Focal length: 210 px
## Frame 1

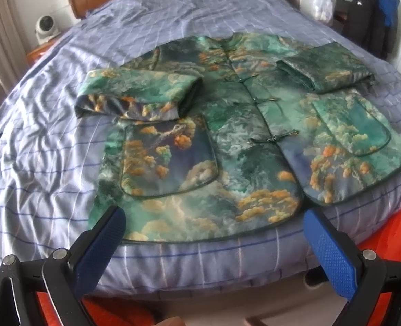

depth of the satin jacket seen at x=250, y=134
0.311 meters.
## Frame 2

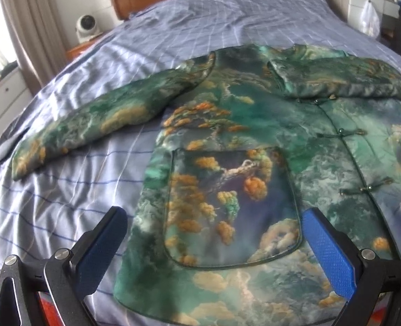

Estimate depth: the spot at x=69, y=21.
1.507 meters.
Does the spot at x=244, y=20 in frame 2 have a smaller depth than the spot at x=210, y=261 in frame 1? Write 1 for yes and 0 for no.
0
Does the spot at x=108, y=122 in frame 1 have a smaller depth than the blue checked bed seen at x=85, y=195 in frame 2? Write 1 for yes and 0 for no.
0
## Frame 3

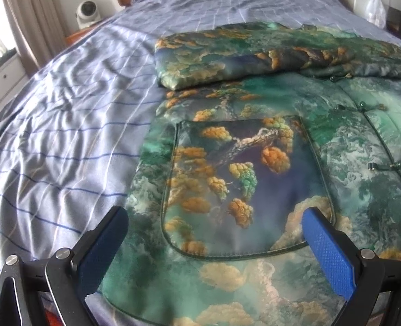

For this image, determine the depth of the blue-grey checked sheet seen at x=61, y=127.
0.300 meters.
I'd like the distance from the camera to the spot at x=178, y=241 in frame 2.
0.199 meters.
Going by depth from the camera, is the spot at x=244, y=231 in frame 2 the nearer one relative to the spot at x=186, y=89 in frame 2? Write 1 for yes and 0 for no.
1
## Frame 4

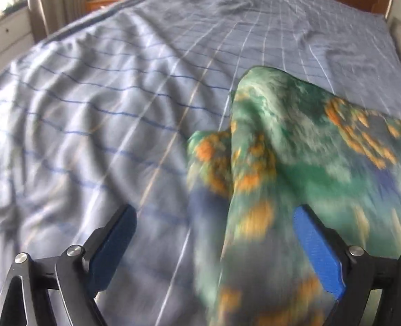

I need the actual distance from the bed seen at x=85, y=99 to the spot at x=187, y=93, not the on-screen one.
0.139 meters.
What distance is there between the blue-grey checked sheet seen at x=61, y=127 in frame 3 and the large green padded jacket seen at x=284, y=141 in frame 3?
0.336 meters.
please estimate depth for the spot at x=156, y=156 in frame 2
0.282 meters.
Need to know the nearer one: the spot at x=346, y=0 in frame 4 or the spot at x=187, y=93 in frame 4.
The spot at x=187, y=93 in frame 4.
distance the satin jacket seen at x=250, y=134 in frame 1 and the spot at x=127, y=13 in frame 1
1.233 meters.
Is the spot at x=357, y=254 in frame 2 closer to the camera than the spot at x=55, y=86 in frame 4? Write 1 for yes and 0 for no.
1
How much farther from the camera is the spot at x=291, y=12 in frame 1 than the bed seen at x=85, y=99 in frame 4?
0.630 meters.
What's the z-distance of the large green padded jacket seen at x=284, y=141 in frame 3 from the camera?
0.191 meters.
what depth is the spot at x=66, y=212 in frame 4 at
0.155 meters.
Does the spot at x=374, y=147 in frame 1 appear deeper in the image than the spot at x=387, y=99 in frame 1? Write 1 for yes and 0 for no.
0
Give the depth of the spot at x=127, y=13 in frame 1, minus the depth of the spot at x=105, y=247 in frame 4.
0.933 meters.
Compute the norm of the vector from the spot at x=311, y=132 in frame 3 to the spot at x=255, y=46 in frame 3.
0.187 meters.
